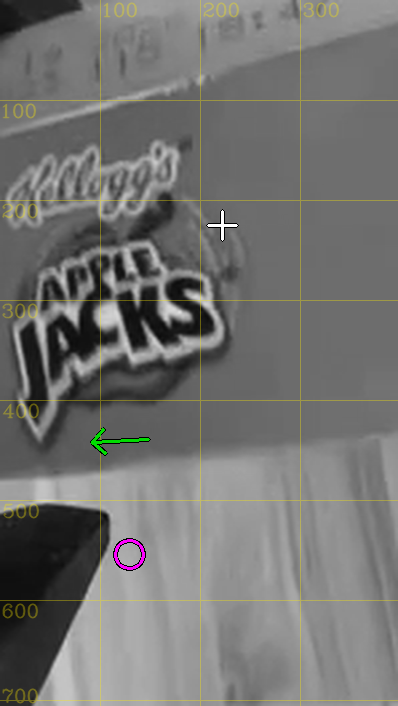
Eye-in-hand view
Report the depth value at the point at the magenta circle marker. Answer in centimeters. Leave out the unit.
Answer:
21.3
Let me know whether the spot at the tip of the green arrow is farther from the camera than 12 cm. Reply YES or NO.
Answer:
NO
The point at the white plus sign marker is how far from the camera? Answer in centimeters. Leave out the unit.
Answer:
6.5
